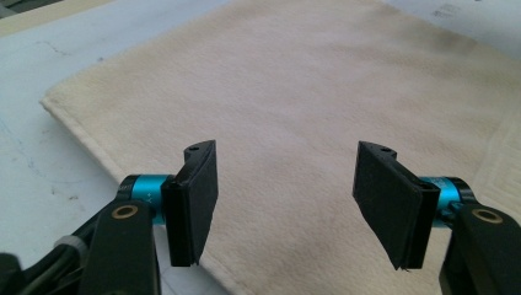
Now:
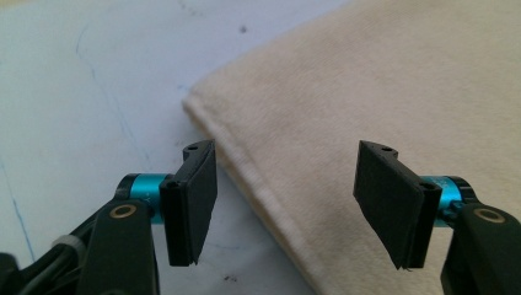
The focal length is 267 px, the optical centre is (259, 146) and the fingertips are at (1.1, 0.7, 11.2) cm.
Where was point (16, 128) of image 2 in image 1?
out of view
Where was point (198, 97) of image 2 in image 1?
[52, 98]
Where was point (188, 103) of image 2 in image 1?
[45, 103]
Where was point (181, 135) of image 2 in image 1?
[45, 128]
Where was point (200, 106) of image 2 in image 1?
[55, 105]
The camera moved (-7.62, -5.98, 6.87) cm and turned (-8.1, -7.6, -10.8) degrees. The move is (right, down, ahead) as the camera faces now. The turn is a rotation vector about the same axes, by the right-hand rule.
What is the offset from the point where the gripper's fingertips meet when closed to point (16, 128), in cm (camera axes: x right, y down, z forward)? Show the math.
Same point in image 1: out of view, so can't triangulate
Estimated depth ≈ 12.8 cm
Right of the camera ≈ -11.8 cm
Down from the camera ≈ -0.9 cm
Offset = (right, down, depth) - fingertips = (-11.8, -0.9, 12.8) - (1.1, 0.7, 11.2) = (-12.9, -1.6, 1.6) cm
Between the fingers? no
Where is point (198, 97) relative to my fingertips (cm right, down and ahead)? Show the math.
Same point in image 1: (52, 98)
Lens distortion: small
Without the rotation = (52, 98) rotated by (8.1, 7.6, 10.8) degrees = (111, 30)
Shift in x = 111 - 198 = -87 px
Pixels from centre = 111 - 259 = -148 px
Depth = (focal length · move right - pixels from centre · move ahead) / shift = (267 · (-7.62) - (-148) · 6.87) / (-87) = (-2034.54 - (-1016.76)) / (-87) = -1017.78 / (-87) = 11.7 cm
Right of the camera = (x - centre x) · depth / focal length = (198 - 259) · 11.7 / 267 = -2.7 cm
Down from the camera = (y - centre y) · depth / focal length = (97 - 146) · 11.7 / 267 = -2.1 cm
Offset = (right, down, depth) - fingertips = (-2.7, -2.1, 11.7) - (1.1, 0.7, 11.2) = (-3.8, -2.8, 0.5) cm
Between the fingers? no
